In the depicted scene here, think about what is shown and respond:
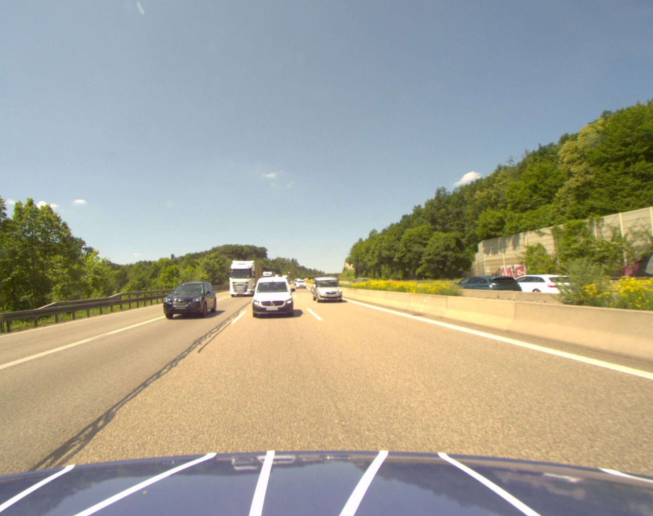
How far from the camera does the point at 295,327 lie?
1180cm

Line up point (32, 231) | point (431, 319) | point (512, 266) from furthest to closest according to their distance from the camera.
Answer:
point (512, 266), point (32, 231), point (431, 319)

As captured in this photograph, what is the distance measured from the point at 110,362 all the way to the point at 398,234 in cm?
8010

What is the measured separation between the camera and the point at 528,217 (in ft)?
131

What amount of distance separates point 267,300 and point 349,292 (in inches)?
644

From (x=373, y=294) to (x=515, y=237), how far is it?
26.3 meters

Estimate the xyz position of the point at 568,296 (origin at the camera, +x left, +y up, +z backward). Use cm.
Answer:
(-576, -101, -927)

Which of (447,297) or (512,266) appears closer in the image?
(447,297)

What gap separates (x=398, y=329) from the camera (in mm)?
11213

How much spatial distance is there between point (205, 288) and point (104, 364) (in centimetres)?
964

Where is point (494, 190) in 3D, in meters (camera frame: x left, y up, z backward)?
(-33.72, 13.49, -77.95)

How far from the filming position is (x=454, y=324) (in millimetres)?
12091

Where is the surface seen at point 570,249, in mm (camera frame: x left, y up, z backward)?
(-20624, 492, -33334)

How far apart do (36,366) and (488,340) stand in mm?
10591

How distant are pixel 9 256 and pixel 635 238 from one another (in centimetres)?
4722

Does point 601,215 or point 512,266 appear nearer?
point 601,215

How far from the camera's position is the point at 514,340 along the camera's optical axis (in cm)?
910

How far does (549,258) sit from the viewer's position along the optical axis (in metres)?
36.4

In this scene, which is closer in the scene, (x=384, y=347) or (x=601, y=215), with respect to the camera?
(x=384, y=347)

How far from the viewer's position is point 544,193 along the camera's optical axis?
135 feet

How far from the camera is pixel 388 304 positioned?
19.1m

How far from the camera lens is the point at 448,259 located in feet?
196

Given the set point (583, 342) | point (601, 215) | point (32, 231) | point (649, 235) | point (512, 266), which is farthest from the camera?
point (512, 266)
